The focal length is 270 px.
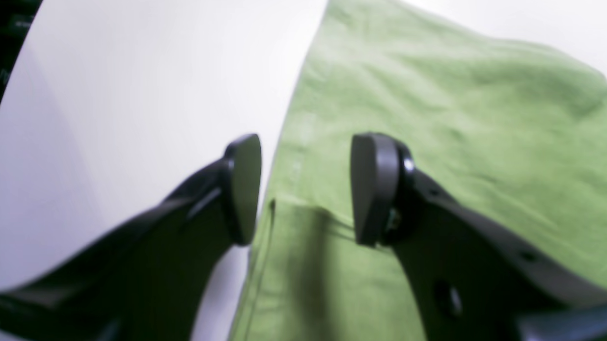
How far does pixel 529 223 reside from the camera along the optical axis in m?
0.157

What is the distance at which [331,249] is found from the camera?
0.158 m

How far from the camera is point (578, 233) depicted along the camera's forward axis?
155 mm

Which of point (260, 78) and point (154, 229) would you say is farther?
point (260, 78)

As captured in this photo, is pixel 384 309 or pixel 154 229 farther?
pixel 384 309

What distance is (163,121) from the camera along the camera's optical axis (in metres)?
0.179

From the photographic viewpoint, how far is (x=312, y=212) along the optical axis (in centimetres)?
16.3

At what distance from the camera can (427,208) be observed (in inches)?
2.97

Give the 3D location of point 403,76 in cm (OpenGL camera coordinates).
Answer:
(6.5, 6.1, -17.3)

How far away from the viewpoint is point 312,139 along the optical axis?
0.561 feet

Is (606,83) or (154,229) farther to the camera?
(606,83)

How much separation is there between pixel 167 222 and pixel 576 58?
25.1 centimetres

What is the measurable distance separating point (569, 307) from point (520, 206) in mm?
149

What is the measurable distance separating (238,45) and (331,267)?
157 millimetres

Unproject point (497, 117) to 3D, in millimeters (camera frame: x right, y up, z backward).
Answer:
(124, 34, -166)

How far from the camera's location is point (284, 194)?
16.7 centimetres

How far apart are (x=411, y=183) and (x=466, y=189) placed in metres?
0.104

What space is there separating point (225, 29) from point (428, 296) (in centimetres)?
19.5

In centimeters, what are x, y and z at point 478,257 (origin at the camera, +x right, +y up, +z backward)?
(3.9, -1.9, -5.8)

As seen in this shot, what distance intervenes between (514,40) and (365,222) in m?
0.177

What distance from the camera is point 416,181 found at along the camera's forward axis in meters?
0.085
